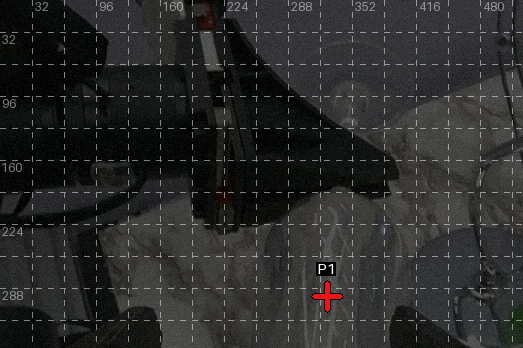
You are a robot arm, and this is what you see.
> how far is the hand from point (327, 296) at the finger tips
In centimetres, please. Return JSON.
{"result_cm": 7.3}
